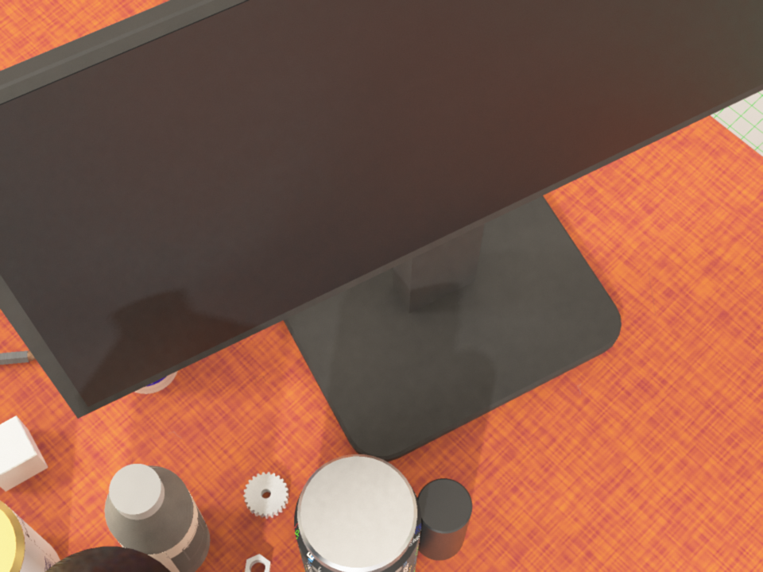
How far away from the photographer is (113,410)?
2.890ft

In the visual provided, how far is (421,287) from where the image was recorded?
2.855 ft

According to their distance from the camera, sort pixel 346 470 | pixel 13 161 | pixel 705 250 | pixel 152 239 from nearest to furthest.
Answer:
1. pixel 13 161
2. pixel 152 239
3. pixel 346 470
4. pixel 705 250

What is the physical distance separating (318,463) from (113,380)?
0.193 metres

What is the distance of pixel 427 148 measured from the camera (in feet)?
2.196

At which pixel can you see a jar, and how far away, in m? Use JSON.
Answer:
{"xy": [358, 518], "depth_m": 0.712}

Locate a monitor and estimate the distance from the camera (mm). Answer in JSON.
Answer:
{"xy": [336, 181], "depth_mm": 651}

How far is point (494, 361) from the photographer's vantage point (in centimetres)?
88.6

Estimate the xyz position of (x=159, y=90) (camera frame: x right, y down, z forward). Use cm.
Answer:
(-9.1, -8.0, 50.8)

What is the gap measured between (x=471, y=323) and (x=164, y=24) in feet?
1.532

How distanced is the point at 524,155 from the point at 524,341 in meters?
0.193

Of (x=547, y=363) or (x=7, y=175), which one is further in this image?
(x=547, y=363)

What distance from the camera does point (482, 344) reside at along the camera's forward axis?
89.1cm

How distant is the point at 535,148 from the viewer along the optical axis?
2.428ft

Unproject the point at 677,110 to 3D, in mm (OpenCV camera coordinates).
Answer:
(191, -114, 798)

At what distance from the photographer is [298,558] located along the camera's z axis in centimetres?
83.7

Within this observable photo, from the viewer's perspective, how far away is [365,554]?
2.308 ft

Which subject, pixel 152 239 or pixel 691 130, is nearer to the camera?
pixel 152 239

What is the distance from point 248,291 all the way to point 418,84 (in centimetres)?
17.4
